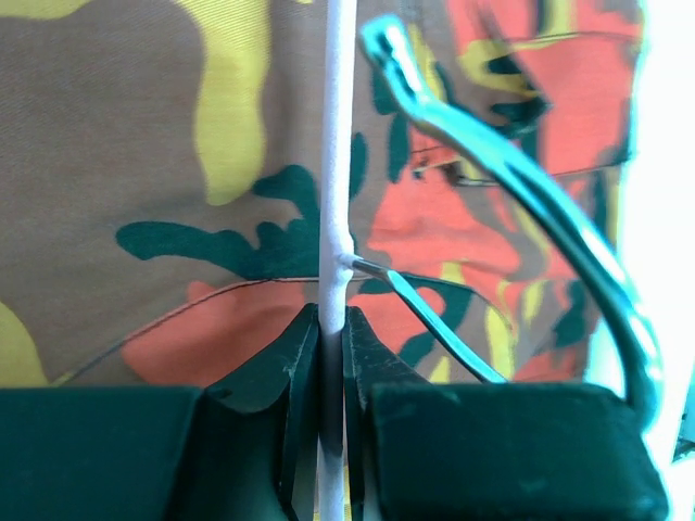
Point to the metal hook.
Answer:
[510, 179]

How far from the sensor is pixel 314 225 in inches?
6.31

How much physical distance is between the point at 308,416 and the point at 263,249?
0.250ft

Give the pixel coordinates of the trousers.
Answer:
(142, 130)

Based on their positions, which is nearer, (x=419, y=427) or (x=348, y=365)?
(x=419, y=427)

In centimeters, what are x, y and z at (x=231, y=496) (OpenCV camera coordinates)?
(-1.3, 2.5, 4.7)

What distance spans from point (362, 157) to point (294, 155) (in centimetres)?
2.9

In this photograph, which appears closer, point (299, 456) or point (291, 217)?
point (299, 456)

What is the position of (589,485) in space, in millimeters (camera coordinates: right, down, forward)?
(17, 15, 29)

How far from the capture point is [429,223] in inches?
7.44

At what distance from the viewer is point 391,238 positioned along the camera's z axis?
0.587 ft

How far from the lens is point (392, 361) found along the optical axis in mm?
91

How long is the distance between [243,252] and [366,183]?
56 millimetres

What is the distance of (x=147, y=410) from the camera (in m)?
0.033

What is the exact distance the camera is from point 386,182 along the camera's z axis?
0.173 metres

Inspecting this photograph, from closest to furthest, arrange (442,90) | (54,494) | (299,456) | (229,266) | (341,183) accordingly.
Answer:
(54,494)
(299,456)
(341,183)
(229,266)
(442,90)

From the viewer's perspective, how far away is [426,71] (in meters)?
0.175

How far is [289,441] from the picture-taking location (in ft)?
0.216

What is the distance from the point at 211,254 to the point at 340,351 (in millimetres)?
57
